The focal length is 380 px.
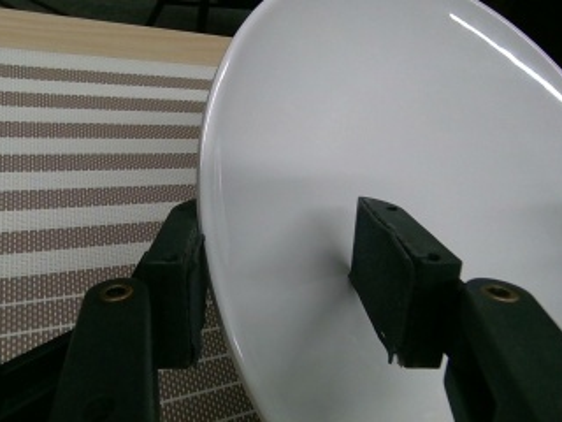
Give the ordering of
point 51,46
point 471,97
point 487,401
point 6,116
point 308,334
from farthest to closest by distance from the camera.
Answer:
point 51,46
point 6,116
point 471,97
point 308,334
point 487,401

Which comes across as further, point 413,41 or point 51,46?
point 51,46

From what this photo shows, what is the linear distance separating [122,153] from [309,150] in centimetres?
13.4

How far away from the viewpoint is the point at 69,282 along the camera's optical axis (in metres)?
0.162

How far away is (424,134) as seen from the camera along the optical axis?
0.156 m

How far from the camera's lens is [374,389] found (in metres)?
0.093

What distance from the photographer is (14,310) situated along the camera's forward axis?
0.487 feet

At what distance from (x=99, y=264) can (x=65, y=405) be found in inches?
5.49

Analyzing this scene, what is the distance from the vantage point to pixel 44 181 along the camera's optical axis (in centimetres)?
18.2

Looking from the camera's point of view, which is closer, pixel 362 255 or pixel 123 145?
pixel 362 255

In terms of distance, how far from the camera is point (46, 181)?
0.598ft

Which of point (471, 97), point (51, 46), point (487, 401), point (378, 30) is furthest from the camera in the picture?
point (51, 46)

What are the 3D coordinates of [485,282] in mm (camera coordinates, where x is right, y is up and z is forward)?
(38, -13, 74)

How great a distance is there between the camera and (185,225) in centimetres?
8.6

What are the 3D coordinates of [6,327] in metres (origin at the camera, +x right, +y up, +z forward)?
(-0.110, -0.047, 0.144)

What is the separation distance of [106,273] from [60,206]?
4.2 cm

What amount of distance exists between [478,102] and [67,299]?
198 millimetres

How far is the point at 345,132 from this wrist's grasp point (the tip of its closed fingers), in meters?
0.043

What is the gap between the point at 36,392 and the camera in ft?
0.190

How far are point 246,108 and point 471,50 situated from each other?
4.86 inches

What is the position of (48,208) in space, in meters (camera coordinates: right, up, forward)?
(-0.112, 0.001, 0.176)

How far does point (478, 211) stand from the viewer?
15.9 cm

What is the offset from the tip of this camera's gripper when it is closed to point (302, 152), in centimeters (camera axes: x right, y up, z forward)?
(0.5, 2.5, 0.2)

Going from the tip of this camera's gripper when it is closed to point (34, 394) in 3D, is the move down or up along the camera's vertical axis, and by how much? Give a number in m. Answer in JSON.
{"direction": "down", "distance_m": 0.022}

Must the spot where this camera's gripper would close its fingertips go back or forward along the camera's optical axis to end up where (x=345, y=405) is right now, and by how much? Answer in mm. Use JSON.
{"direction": "back", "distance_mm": 25}

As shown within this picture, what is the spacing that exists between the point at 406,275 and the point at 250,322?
0.120 feet

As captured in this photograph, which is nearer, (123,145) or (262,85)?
(262,85)
